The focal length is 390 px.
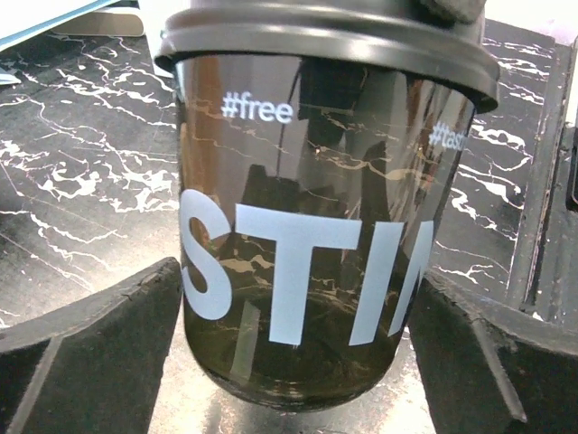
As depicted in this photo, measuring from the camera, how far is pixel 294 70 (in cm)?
7.0

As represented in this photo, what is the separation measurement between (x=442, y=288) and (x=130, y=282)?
9.1cm

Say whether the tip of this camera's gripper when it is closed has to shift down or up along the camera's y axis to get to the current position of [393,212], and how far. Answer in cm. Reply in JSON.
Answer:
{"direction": "up", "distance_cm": 2.0}

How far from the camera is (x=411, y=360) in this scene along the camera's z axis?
0.24 m

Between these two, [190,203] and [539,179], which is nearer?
[190,203]

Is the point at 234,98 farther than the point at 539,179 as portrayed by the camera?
No

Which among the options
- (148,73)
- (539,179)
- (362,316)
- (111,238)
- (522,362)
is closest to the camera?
(522,362)

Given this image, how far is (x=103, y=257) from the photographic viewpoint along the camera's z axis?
0.27m

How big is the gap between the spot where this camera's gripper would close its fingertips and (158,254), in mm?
155

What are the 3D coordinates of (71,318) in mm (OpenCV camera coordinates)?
(-48, 23, 87)

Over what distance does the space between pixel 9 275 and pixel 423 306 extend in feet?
0.86

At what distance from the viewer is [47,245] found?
273mm

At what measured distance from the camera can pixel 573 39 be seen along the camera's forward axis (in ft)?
1.79

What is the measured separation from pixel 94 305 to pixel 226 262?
0.114ft

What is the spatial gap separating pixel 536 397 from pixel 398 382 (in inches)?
7.06

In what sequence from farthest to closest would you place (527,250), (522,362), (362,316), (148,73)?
(148,73) → (527,250) → (362,316) → (522,362)

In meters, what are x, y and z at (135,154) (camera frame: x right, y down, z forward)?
(-0.131, -0.053, 0.334)

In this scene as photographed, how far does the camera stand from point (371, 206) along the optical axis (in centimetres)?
8.3

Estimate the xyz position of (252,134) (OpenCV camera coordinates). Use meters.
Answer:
(-0.007, -0.016, 0.077)

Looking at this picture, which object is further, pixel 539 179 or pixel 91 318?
pixel 539 179

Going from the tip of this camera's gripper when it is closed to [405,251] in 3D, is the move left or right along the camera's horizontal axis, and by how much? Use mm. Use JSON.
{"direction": "right", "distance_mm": 27}

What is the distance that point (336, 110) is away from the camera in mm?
73

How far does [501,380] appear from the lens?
7.7 centimetres

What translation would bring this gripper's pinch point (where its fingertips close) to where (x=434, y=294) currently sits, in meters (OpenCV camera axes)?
(0.042, 0.004, -0.035)

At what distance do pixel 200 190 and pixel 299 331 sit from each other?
1.61 inches

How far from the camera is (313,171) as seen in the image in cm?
7.8
